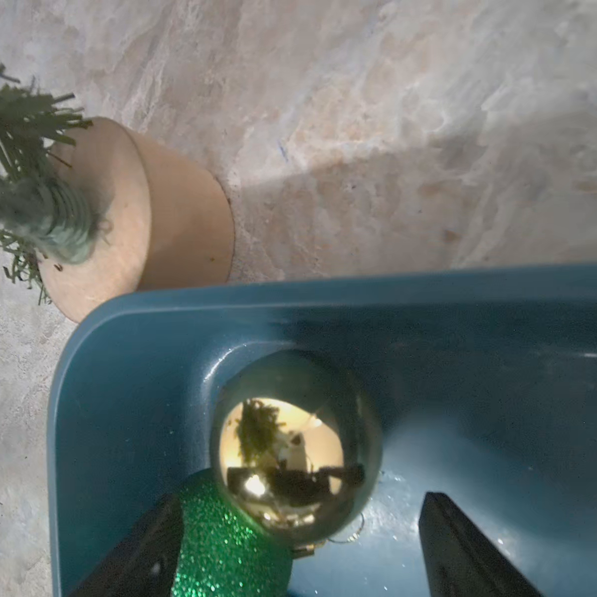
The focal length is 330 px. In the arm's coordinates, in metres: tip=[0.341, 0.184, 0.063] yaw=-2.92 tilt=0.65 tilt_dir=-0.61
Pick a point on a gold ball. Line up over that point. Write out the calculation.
Gold ball: at (296, 430)
Spot straight below the gripper: (304, 504)
Error right in the image ≈ -0.002 m
Error up in the image ≈ 0.020 m
Image right, in the arm's axes = (cos(yaw), sin(yaw)) = (cos(-2.92), sin(-2.92)) = (-0.976, -0.220)
Image up, in the arm's axes = (-sin(yaw), cos(yaw)) = (0.220, -0.976)
Move = error right × image right + error up × image up = -0.002 × (-0.976, -0.220) + 0.020 × (0.220, -0.976) = (0.006, -0.019) m
Goal = tip + move = (0.341, 0.184) + (0.006, -0.019) = (0.347, 0.165) m
Distance to move = √(0.006² + (-0.019)²) = 0.01992 m
Lined up before the move (within 0.02 m)? 0.01992 < 0.02, so yes
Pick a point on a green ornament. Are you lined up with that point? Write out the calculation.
Green ornament: at (233, 562)
Spot straight below the gripper: (304, 504)
Error right in the image ≈ -0.027 m
Error up in the image ≈ -0.026 m
Image right, in the arm's axes = (cos(yaw), sin(yaw)) = (cos(-2.92), sin(-2.92)) = (-0.976, -0.220)
Image up, in the arm's axes = (-sin(yaw), cos(yaw)) = (0.220, -0.976)
Move = error right × image right + error up × image up = -0.027 × (-0.976, -0.220) + (-0.026) × (0.220, -0.976) = (0.021, 0.031) m
Goal = tip + move = (0.341, 0.184) + (0.021, 0.031) = (0.362, 0.215) m
Distance to move = √(0.021² + 0.031²) = 0.037 m
Lined up (within 0.02 m)? 0.037 ≥ 0.02, so no
